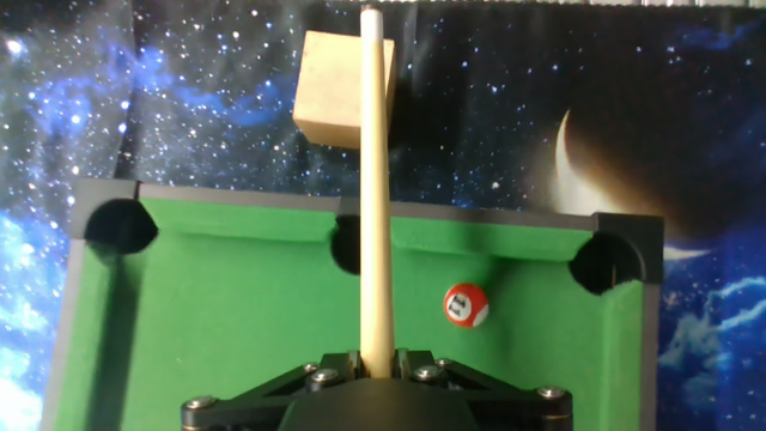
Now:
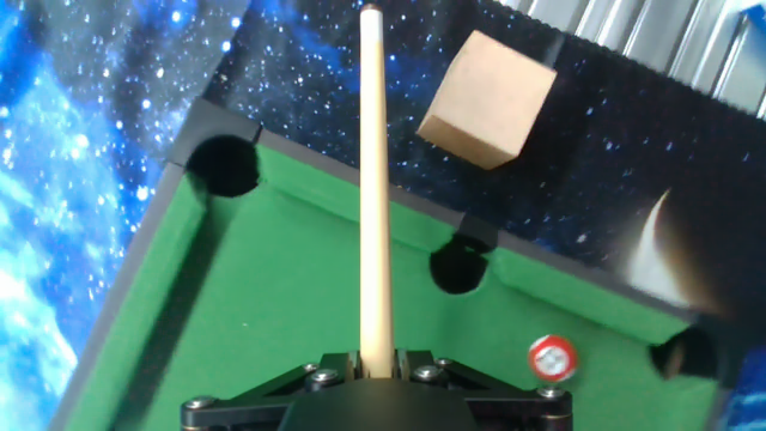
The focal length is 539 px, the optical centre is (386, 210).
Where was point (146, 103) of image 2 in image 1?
[71, 199]
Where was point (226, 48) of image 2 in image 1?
[123, 129]
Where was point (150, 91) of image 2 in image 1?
[71, 188]
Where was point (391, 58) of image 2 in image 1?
[267, 83]
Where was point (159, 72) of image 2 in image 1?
[75, 169]
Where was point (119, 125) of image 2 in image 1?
[53, 225]
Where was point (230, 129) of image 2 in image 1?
[113, 194]
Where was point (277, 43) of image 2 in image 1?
[164, 109]
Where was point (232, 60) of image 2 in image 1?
[131, 137]
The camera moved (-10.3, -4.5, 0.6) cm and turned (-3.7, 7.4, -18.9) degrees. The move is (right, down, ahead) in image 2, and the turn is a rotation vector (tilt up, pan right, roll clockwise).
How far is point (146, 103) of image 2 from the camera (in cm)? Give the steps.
Match in image 1: (71, 199)
Lens distortion: small
With the camera's turn undone = (71, 199) rotated by (3.7, -7.4, 18.9) degrees = (-4, 38)
Shift in x = -4 - 146 = -150 px
Pixels from centre = -4 - 386 = -390 px
Depth = (focal length × move right - pixels from centre × move ahead) / shift = (539 × (-10.3) - (-390) × 0.6) / (-150) = (-5551.7 - (-234)) / (-150) = -5317.7 / (-150) = 35.5 cm
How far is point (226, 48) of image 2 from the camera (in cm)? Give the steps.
Match in image 1: (123, 129)
Lens distortion: small
With the camera's turn undone = (123, 129) rotated by (3.7, -7.4, 18.9) degrees = (78, -14)
Shift in x = 78 - 226 = -148 px
Pixels from centre = 78 - 386 = -308 px
Depth = (focal length × move right - pixels from centre × move ahead) / shift = (539 × (-10.3) - (-308) × 0.6) / (-148) = (-5551.7 - (-184.8)) / (-148) = -5366.9 / (-148) = 36.3 cm
